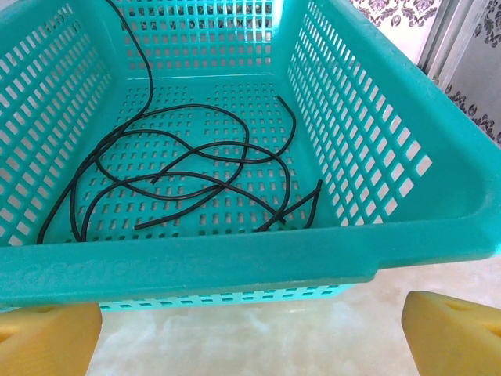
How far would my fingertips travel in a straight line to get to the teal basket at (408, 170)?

0.099 meters.

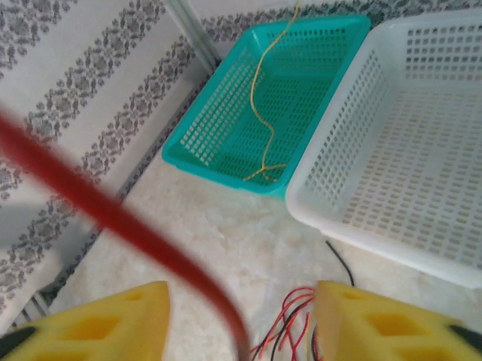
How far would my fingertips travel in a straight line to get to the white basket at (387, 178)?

0.392 meters.

